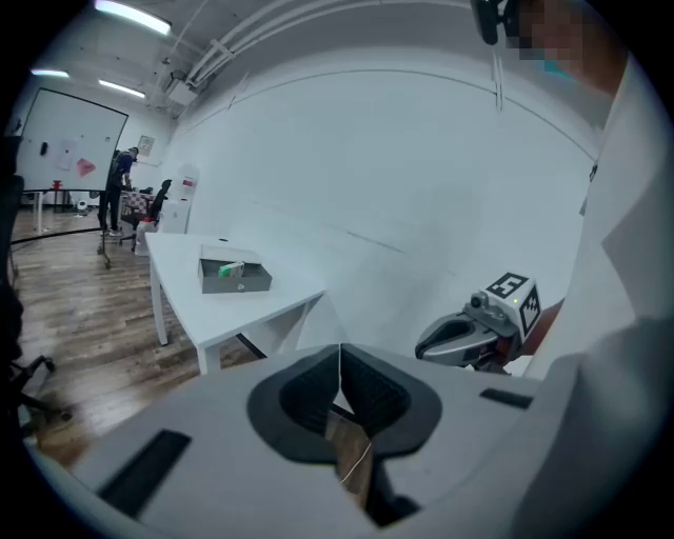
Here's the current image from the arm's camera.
Which of these two is further from the camera: pixel (378, 170), the container near (234, 277)?
pixel (378, 170)
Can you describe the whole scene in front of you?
You are looking past your own gripper at a white table with an open grey box on it, next to a plain white wall. Another gripper is off to the right, with part of a person above it. In the background on the left, a person stands near a whiteboard in a room with a wood-look floor and ceiling lights.
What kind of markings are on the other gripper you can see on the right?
It has black and white square marker patterns on it.
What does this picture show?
It shows a wide-angle view past a gripper's dark jaws into a white-walled room, with an open grey box on a white table.
